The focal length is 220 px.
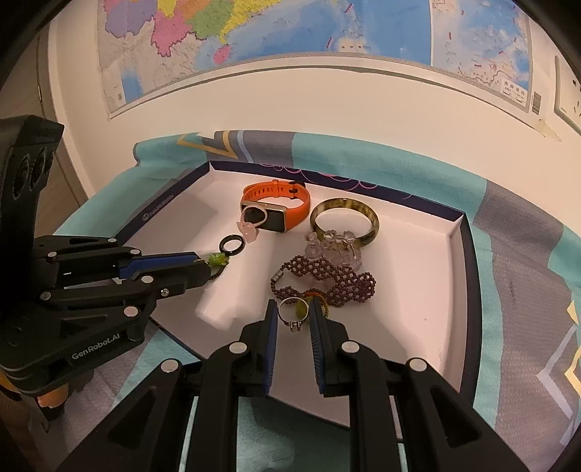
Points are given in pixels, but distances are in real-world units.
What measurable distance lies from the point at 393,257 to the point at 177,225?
216mm

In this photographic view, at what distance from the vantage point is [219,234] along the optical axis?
7.91 inches

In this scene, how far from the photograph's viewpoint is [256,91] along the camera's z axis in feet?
0.825

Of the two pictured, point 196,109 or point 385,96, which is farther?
point 196,109

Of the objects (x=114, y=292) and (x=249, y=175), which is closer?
(x=114, y=292)

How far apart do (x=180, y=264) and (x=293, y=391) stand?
10.3 cm

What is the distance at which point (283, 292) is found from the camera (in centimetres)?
15.2

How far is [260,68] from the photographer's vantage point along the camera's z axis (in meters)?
0.223

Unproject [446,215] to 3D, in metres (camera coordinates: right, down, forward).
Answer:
(0.144, -0.034, 0.170)

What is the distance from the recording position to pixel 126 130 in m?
0.423

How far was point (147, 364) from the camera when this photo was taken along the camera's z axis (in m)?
0.119

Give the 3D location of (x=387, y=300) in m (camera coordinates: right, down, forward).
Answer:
(0.067, 0.035, 0.144)

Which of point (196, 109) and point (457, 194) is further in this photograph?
point (196, 109)

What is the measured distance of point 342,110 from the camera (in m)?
0.228

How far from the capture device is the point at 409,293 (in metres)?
0.145

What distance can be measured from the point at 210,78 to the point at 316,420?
42.4 cm

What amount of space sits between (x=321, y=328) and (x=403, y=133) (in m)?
0.243
